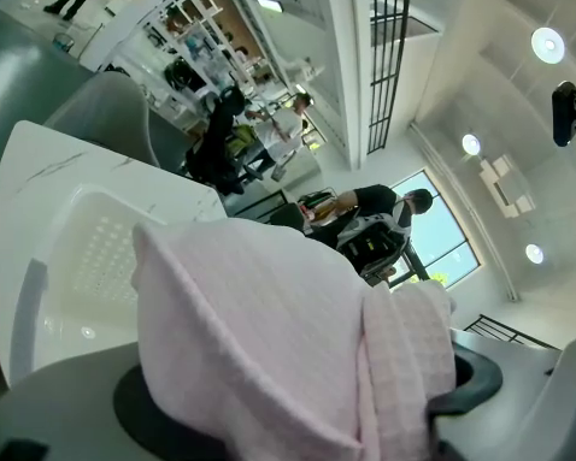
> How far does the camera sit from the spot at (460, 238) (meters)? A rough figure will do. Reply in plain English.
The distance between the lens and the spot at (460, 238) is 4.0 m.
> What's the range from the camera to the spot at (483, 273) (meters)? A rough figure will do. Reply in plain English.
The depth of the spot at (483, 273) is 3.4 m.
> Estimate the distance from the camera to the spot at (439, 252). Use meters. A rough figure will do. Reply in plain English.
Looking through the camera, the spot at (439, 252) is about 4.3 m away.
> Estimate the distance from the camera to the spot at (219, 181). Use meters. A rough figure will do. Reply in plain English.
By my estimate, the spot at (219, 181) is 1.7 m from the camera.
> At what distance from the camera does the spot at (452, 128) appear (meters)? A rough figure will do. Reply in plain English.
The distance from the camera to the spot at (452, 128) is 3.8 m.
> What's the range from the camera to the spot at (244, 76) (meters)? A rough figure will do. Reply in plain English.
The distance between the lens and the spot at (244, 76) is 2.0 m.
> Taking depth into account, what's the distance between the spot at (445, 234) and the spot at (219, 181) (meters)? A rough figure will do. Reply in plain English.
A string stretched from the spot at (445, 234) to the spot at (219, 181) would measure 6.0 m.
